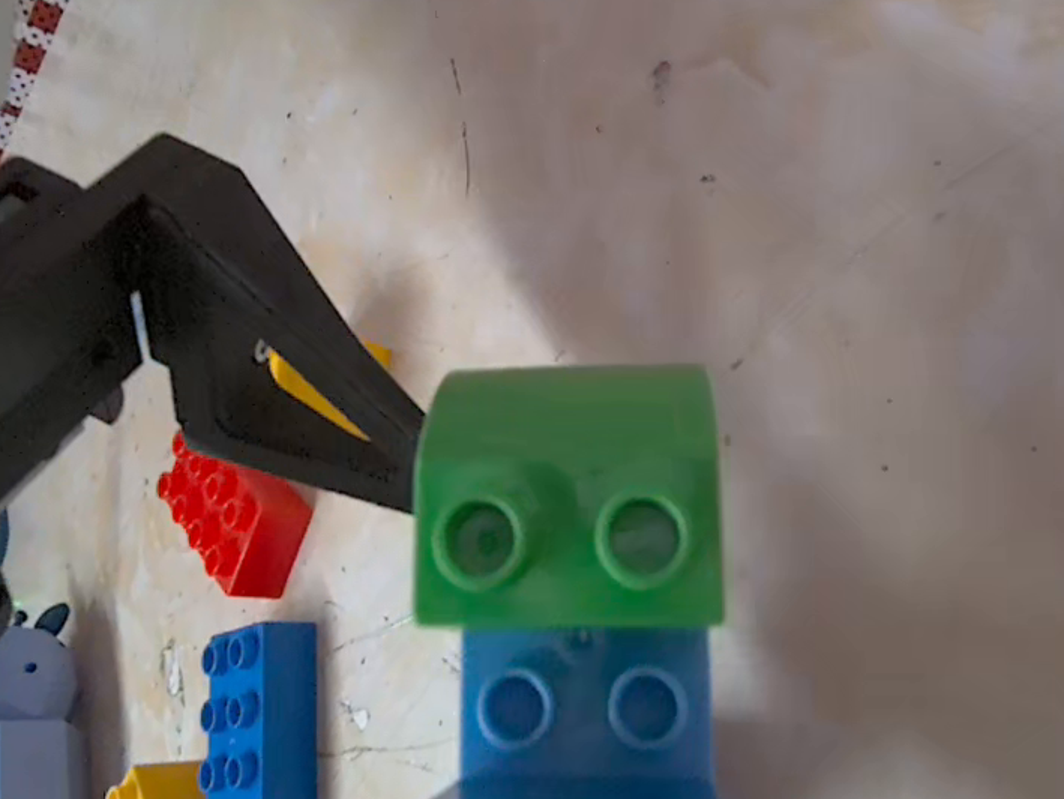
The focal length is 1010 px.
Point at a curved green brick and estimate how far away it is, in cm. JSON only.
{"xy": [562, 455], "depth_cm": 10.6}
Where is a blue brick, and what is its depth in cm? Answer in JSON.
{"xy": [261, 663], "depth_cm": 30.1}
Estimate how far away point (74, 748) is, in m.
0.404
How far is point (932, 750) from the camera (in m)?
0.178
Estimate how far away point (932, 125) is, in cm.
19.7
